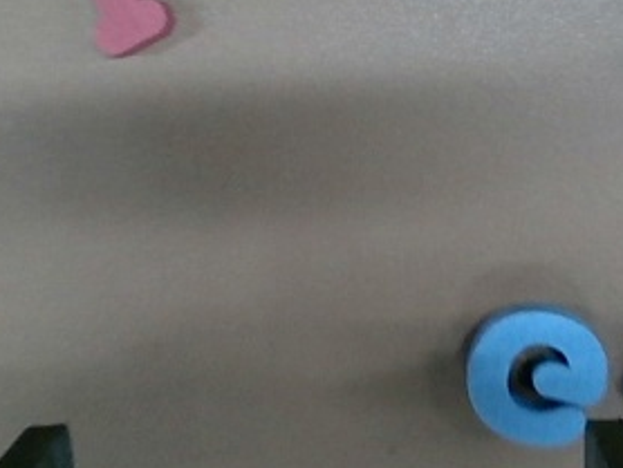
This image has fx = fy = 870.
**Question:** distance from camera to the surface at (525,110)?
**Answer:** 192 mm

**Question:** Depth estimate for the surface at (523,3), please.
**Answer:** 187 mm

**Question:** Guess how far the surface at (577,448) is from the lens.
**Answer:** 207 mm

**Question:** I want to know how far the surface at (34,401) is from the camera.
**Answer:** 220 mm

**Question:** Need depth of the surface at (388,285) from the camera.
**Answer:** 204 mm

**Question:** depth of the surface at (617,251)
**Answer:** 196 mm

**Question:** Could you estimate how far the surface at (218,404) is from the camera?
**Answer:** 215 mm

